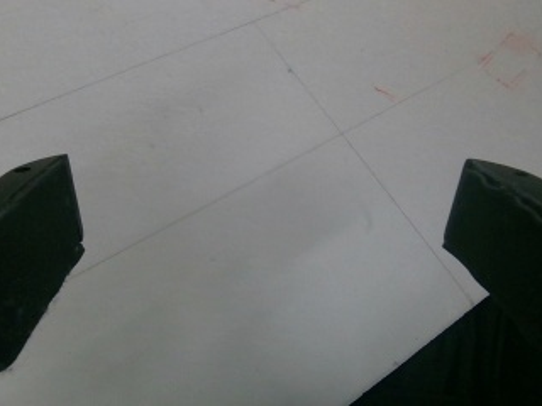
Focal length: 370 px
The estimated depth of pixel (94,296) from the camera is 15.0cm.
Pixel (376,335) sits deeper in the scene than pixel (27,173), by 9.8cm.
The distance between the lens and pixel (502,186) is 7.5cm.
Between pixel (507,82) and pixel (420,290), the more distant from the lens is pixel (507,82).
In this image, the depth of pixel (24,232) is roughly 6.3cm.
